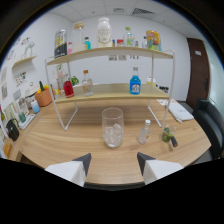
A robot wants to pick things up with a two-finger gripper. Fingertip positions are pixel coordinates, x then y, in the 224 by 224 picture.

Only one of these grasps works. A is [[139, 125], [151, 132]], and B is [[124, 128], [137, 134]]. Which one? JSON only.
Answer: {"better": "A", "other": "misses"}

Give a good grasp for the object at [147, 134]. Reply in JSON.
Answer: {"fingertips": [[138, 126], [152, 131]]}

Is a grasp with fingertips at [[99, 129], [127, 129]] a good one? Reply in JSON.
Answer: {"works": false, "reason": "slips"}

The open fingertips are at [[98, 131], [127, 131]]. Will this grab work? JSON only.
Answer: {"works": false, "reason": "slips"}

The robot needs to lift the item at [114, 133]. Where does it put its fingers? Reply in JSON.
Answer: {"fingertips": [[99, 122], [126, 121]]}

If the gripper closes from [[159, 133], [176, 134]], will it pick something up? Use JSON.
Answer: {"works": true}

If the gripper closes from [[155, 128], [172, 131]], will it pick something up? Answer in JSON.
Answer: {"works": false, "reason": "finger_hits_object"}

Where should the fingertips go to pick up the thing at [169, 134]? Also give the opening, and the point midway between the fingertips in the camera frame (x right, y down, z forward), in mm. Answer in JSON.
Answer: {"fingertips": [[160, 136], [175, 137]], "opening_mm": 78, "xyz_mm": [229, 99, 291]}

